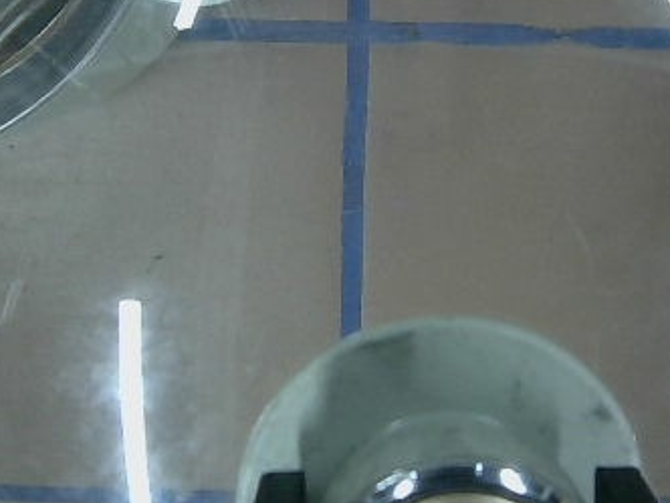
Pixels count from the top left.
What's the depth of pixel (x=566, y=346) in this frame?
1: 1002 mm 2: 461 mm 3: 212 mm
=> 2
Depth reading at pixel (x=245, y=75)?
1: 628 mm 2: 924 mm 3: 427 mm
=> 3
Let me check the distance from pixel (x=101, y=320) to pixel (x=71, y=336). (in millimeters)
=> 17 mm
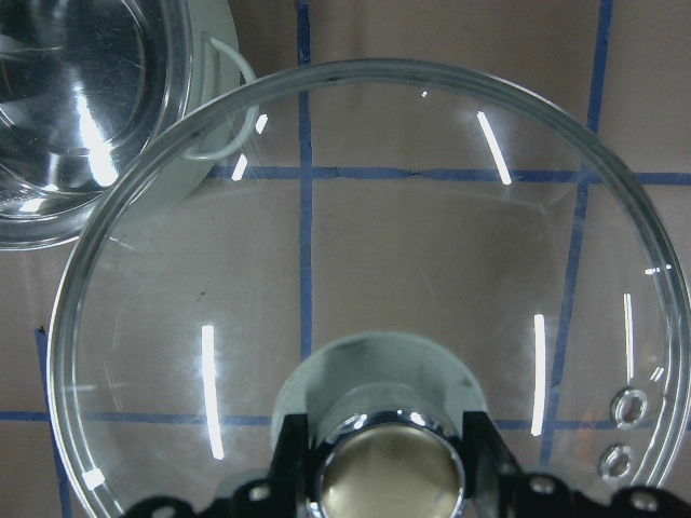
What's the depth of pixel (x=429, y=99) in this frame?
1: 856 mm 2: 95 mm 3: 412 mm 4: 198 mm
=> 3
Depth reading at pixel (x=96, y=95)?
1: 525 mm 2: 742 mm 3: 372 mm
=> 3
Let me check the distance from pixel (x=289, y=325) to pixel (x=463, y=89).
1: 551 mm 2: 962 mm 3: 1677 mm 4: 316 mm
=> 4
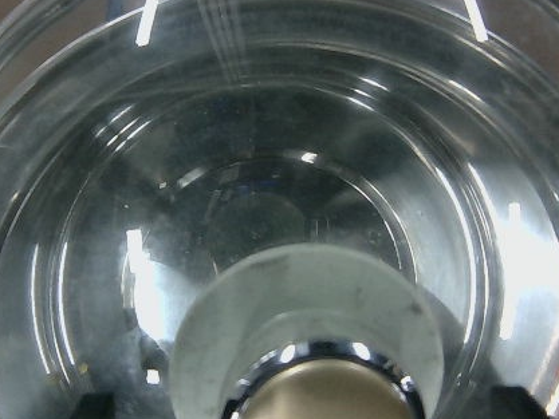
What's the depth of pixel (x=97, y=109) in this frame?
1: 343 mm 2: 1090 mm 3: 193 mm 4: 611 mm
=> 3
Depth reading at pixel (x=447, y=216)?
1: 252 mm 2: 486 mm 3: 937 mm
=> 1
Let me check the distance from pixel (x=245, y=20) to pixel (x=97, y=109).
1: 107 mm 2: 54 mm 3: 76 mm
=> 2
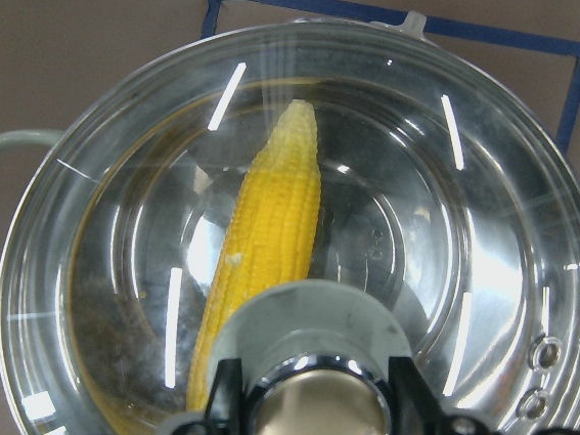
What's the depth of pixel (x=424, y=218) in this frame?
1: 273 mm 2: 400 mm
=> 1
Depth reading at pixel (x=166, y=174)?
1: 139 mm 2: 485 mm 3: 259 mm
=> 3
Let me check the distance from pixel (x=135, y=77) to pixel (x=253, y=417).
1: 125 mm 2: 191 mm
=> 1
